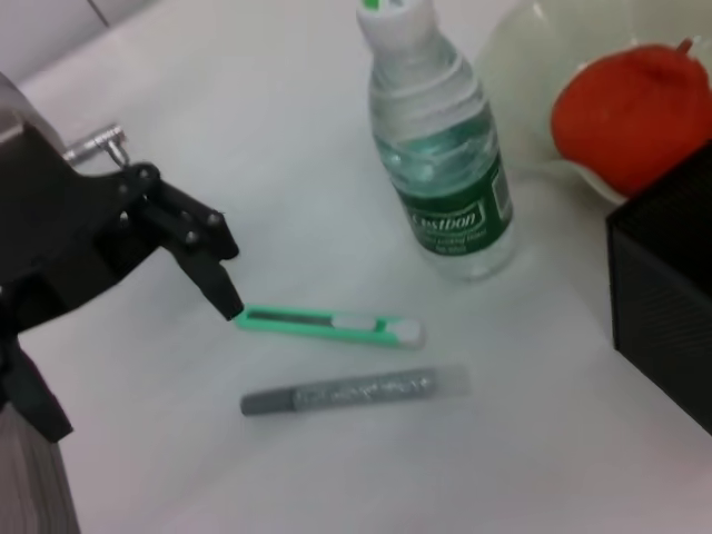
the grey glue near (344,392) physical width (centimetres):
1.6
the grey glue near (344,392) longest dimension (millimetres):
129
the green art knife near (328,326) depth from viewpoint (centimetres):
40.1
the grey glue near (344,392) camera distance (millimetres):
368
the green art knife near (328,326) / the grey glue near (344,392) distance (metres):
0.047
